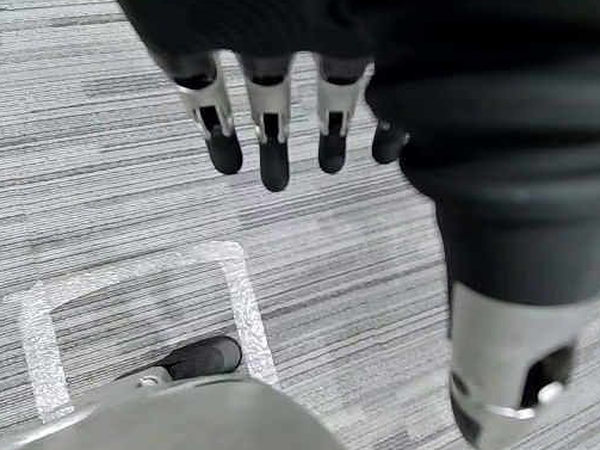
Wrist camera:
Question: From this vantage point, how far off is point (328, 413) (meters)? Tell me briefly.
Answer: From the viewpoint of this photo, point (328, 413) is 0.556m away.

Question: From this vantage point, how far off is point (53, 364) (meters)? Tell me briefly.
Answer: From the viewpoint of this photo, point (53, 364) is 0.496m away.

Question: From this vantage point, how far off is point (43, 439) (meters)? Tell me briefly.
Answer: From the viewpoint of this photo, point (43, 439) is 0.138m away.

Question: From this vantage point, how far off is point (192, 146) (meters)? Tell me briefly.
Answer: From the viewpoint of this photo, point (192, 146) is 0.599m away.

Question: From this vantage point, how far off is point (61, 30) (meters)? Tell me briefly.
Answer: From the viewpoint of this photo, point (61, 30) is 0.588m away.

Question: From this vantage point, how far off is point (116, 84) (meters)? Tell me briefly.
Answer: From the viewpoint of this photo, point (116, 84) is 0.592m away.

